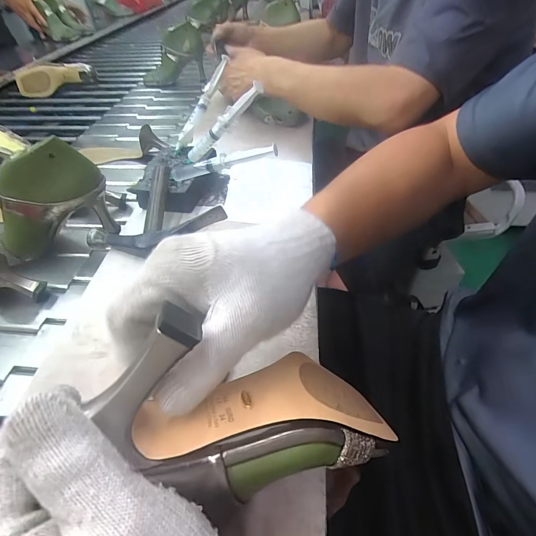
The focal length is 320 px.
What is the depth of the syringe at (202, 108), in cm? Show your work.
Edges: (226, 56), (179, 150)
Actual size ≈ 16.5 cm
Apparent size = √((226 - 179)² + (150 - 56)²) = 105 px
Depth = focal length × actual size / apparent size = 320 × 16.5 / 105 = 50.3 cm
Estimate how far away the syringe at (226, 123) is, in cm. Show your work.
Edges: (260, 83), (188, 161)
Actual size ≈ 13.7 cm
Apparent size = √((260 - 188)² + (161 - 83)²) = 106 px
Depth = focal length × actual size / apparent size = 320 × 13.7 / 106 = 41.4 cm
